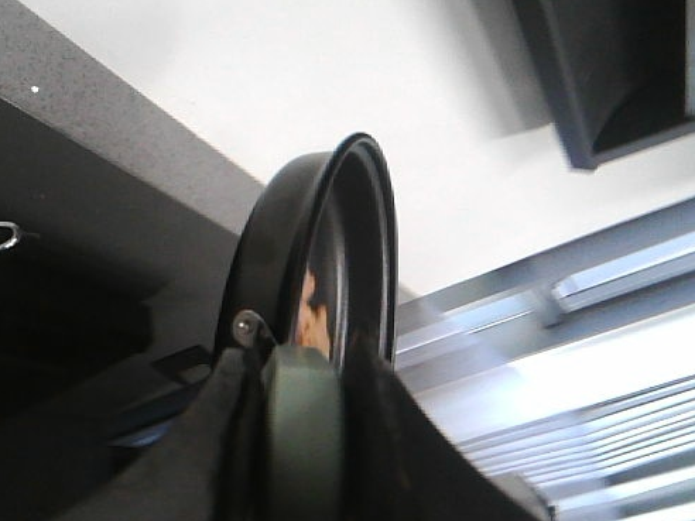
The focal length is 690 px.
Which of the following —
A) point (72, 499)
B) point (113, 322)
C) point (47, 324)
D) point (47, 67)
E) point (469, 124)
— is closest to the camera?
point (72, 499)

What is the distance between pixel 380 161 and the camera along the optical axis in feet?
0.924

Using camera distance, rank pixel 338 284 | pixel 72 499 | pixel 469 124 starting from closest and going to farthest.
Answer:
pixel 338 284, pixel 72 499, pixel 469 124

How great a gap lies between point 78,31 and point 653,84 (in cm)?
54.0

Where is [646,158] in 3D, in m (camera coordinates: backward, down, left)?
(-0.930, -0.133, -0.389)

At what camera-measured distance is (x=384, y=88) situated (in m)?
0.660

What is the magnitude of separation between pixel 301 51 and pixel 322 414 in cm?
52.2

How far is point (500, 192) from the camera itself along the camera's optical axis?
912 millimetres

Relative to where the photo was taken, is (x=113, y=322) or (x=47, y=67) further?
(x=47, y=67)

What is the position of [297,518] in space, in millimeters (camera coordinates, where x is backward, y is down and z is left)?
(-101, 37, 7)

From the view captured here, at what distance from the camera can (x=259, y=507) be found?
4.07 inches

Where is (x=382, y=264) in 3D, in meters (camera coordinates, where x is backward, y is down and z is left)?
(-0.309, 0.002, -0.015)

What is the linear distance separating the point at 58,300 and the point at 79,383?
5.0 cm

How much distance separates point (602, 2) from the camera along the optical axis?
0.562 meters

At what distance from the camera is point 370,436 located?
0.097m

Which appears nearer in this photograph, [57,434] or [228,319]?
[228,319]

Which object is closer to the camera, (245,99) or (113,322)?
(113,322)

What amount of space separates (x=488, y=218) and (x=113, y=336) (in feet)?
2.132

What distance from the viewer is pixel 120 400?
40.9cm

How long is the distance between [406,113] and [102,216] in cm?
34.7

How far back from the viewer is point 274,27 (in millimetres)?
554

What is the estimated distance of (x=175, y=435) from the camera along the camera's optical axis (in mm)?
87

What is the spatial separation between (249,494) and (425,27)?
1.817 feet
